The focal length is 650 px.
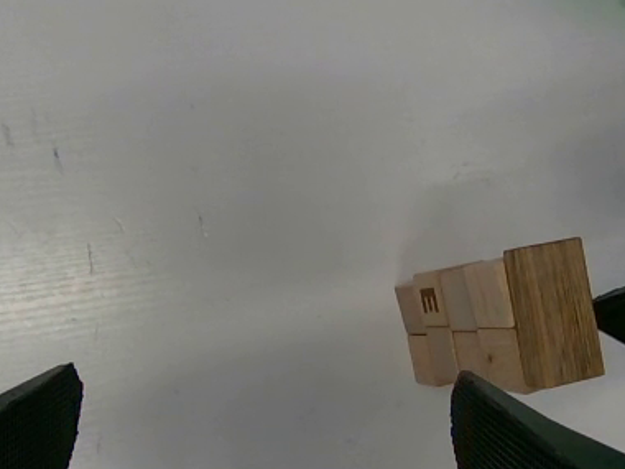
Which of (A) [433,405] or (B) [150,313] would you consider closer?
(B) [150,313]

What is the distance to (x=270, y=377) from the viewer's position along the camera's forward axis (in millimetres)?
366

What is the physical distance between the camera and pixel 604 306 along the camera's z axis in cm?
27.4

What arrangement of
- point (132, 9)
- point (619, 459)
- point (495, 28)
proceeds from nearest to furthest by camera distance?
point (619, 459) → point (132, 9) → point (495, 28)

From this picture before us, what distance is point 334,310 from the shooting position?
1.251ft

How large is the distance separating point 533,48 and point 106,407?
35.0 cm

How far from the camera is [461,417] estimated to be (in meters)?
0.135

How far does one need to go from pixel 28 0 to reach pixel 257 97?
0.136m

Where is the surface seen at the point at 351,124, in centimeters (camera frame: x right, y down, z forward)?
(2.3, -6.6, 40.0)

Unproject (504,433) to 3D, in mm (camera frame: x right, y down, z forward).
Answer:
(33, 34, 108)

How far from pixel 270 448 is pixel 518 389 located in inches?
5.95

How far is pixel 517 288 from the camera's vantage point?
271 mm

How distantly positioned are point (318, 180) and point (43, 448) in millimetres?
284

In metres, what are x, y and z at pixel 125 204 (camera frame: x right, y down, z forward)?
(-0.104, -0.016, 0.360)

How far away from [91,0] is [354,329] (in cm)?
24.1

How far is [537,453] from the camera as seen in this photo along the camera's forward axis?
0.094m

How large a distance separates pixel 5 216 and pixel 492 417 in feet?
0.999

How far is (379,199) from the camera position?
0.398 meters

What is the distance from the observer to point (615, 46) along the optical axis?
0.458 m

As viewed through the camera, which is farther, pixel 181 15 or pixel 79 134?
pixel 181 15

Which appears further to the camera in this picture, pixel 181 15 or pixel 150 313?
pixel 181 15

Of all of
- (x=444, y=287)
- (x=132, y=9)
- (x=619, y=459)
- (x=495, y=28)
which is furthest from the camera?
(x=495, y=28)

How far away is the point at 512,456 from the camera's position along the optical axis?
0.341 feet
